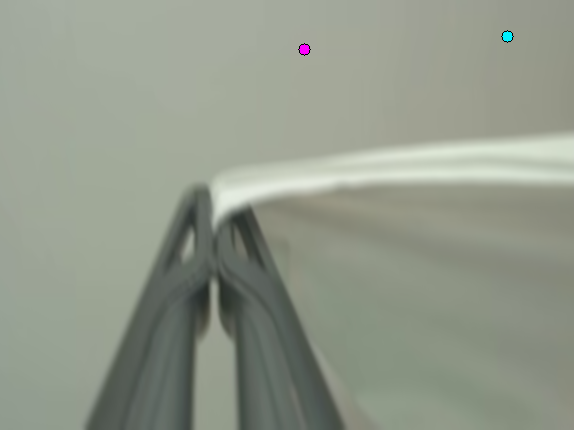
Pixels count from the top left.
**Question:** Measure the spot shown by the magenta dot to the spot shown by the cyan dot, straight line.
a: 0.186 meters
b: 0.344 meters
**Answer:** a

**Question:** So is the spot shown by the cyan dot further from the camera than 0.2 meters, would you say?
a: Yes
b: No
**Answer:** a

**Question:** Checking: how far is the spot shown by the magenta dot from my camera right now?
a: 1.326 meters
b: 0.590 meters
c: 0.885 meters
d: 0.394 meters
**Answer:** d

